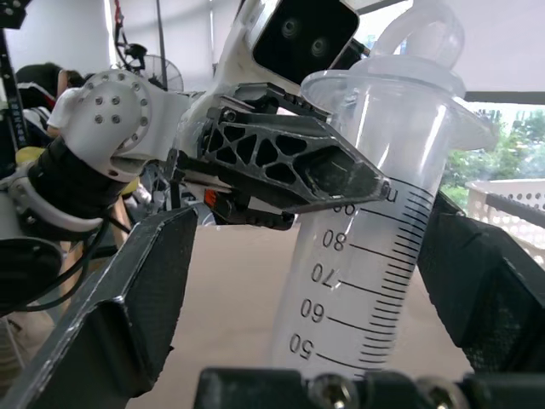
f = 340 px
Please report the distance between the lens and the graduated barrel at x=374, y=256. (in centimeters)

Approx. 9.3 cm.

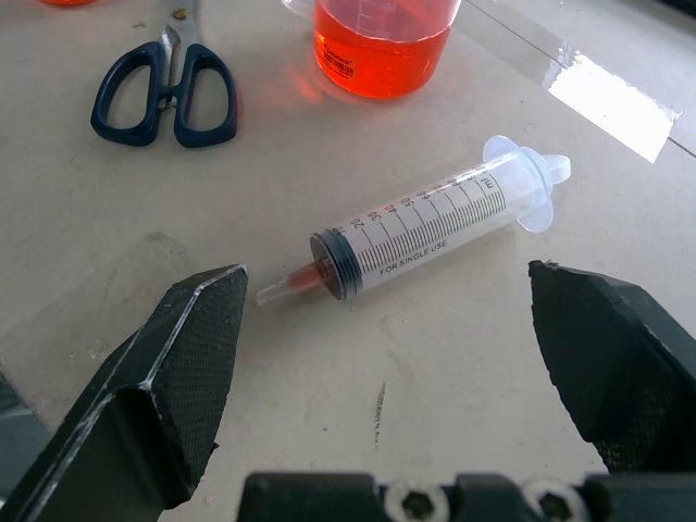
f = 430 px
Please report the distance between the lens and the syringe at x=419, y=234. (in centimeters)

Approx. 21.4 cm.

